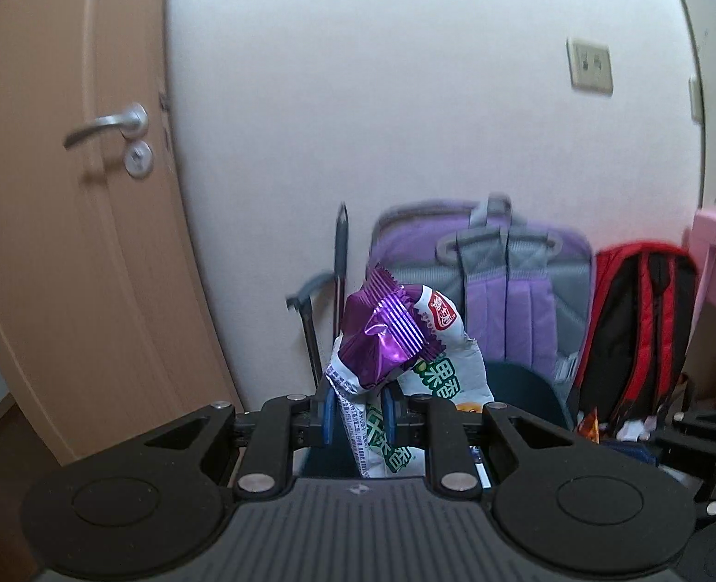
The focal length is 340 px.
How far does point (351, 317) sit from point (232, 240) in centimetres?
53.5

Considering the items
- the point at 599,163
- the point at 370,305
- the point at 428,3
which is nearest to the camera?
the point at 370,305

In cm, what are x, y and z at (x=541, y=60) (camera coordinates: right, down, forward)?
(28.9, -36.5, 39.8)

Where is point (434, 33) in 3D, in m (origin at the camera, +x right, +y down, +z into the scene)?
(0.117, -0.396, 0.412)

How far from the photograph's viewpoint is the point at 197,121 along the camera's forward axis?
0.510 meters

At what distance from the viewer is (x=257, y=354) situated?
0.704 meters

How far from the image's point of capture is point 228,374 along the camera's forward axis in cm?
65.2

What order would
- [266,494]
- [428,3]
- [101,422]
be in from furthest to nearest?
1. [101,422]
2. [428,3]
3. [266,494]

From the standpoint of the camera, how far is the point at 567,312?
1.256 ft

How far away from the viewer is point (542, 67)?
403 millimetres

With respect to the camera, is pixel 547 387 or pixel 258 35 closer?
pixel 547 387

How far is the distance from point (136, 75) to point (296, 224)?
0.392 m

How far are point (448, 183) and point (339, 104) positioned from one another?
8.32 inches

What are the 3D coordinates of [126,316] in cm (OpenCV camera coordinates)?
(-43.8, 4.7, 54.7)

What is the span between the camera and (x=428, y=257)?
38.5cm

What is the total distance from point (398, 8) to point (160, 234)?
0.526 metres

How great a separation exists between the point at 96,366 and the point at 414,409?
0.771m

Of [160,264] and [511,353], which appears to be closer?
[511,353]

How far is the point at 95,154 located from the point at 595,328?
89.0 centimetres

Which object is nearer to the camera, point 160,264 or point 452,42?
point 452,42

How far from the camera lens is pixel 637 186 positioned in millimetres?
442

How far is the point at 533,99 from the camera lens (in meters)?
0.431

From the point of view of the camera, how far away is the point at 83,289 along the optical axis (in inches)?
20.22
